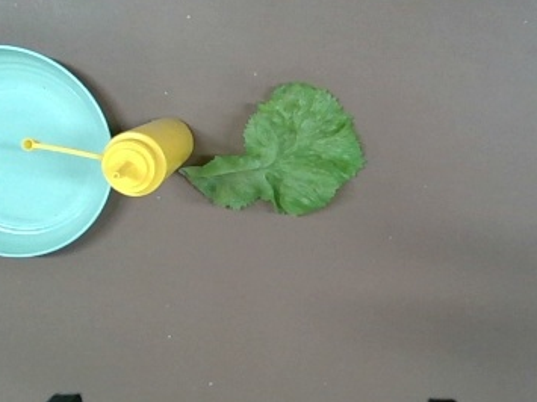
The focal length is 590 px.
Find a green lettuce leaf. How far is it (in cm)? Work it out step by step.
Pixel: (303, 150)
Edge pixels: (229, 207), (343, 111)
Apparent size = √((343 - 229)² + (207 - 111)²) = 149 px
True size ≈ 14.2 cm
Depth = focal length × true size / apparent size = 590 × 14.2 / 149 = 56.2 cm
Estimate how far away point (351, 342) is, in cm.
60.3
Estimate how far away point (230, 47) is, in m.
0.54
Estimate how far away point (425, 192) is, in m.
0.57
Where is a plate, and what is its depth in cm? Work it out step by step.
Pixel: (8, 200)
Edge pixels: (5, 46), (5, 256)
Apparent size = 256 - 46 = 210 px
True size ≈ 19.9 cm
Depth = focal length × true size / apparent size = 590 × 19.9 / 210 = 55.9 cm
